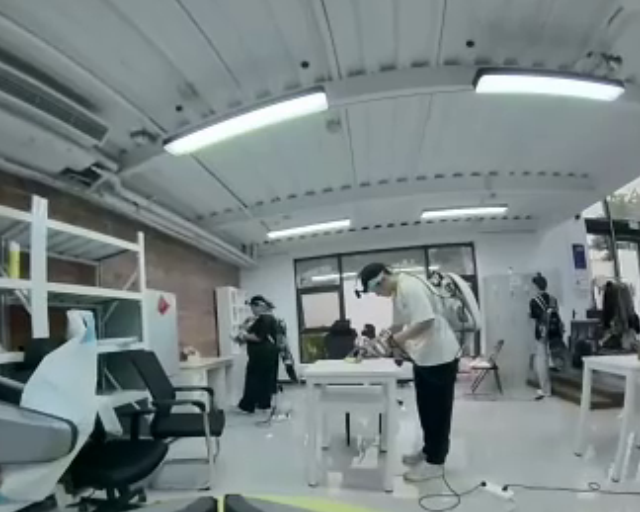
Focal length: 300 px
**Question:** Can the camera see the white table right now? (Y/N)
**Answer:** Y

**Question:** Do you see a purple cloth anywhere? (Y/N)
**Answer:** N

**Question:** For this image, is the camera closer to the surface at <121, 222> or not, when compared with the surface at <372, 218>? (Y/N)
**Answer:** Y

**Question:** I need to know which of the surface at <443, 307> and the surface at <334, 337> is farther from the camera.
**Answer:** The surface at <334, 337> sits farther back.

